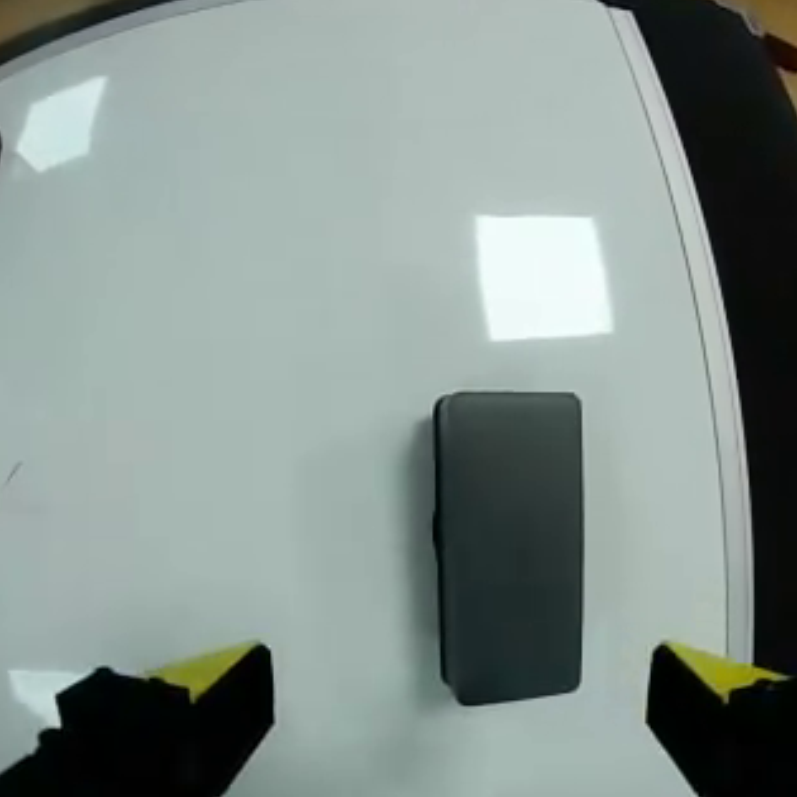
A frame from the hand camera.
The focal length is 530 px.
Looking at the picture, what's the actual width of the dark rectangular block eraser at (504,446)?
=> about 5.1cm
